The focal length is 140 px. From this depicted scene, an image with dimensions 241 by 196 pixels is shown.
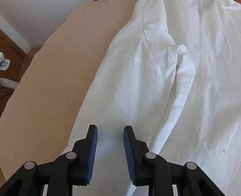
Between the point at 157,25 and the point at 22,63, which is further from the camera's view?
the point at 22,63

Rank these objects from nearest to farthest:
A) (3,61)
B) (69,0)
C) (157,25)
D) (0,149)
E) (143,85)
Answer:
1. (143,85)
2. (157,25)
3. (0,149)
4. (3,61)
5. (69,0)

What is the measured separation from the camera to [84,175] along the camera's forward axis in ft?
0.203

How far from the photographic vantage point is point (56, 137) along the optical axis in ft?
0.577

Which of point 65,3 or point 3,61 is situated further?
point 65,3

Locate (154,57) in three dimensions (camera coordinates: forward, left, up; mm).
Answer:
(150, -39, 46)

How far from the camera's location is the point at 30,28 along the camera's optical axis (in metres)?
0.886

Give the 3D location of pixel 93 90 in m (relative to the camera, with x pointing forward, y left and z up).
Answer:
(0.165, 0.032, 0.009)

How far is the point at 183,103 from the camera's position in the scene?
0.415ft

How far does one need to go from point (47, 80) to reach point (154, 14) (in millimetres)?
231

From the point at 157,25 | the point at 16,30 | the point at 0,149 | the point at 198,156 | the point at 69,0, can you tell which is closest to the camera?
the point at 198,156

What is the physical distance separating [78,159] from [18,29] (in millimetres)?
1509

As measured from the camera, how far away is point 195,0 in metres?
0.194

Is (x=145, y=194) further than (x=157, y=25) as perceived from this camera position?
No

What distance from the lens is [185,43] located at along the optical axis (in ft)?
0.521

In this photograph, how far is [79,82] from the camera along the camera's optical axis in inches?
8.13

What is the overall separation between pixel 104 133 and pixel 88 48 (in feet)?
0.552

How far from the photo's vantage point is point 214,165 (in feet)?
0.303

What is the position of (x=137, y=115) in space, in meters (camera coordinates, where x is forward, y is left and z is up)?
(0.137, -0.018, -0.017)

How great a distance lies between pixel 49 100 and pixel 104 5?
0.938 feet

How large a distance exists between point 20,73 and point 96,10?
119.0cm

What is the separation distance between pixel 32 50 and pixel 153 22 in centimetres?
147.1

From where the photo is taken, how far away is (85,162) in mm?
71
